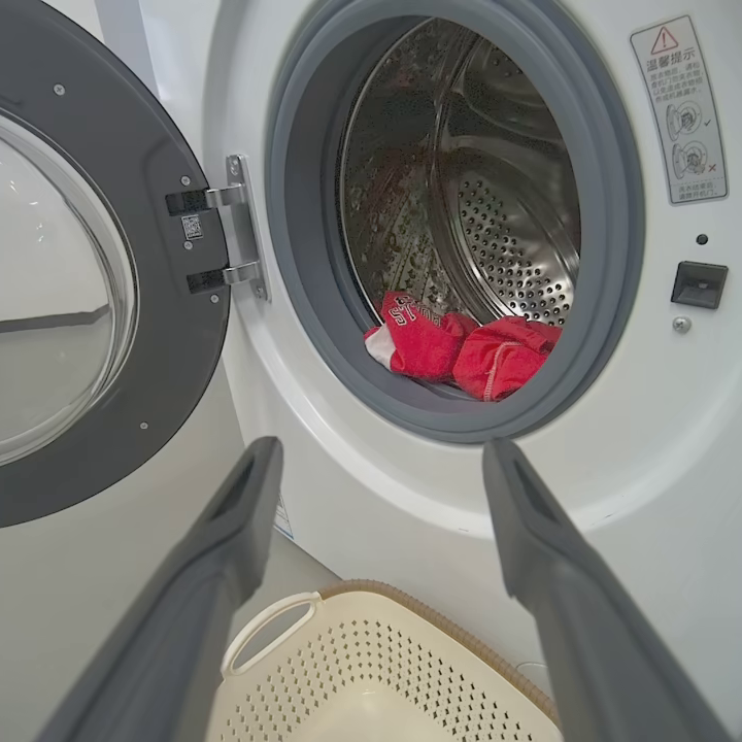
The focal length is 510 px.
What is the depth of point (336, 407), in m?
0.515
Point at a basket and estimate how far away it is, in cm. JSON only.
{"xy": [373, 673], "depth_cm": 50.8}
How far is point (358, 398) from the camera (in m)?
0.486
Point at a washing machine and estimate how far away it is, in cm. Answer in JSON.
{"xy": [66, 240], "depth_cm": 40.2}
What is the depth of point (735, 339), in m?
0.240
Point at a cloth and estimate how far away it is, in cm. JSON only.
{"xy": [414, 346], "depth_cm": 48.0}
